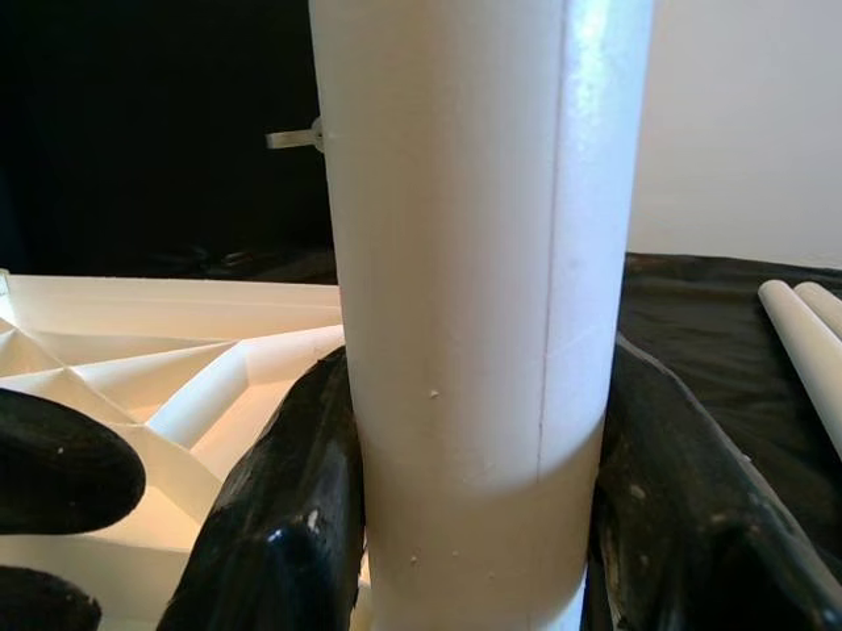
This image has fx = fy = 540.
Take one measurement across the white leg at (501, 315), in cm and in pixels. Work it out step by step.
Real size ≈ 3.4 cm
Opposite edges: (342, 315), (616, 315)
Size in pixels = 616 − 342 = 274 px
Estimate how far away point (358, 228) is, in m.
0.06
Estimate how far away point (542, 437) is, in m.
0.06
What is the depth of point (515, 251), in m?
0.06
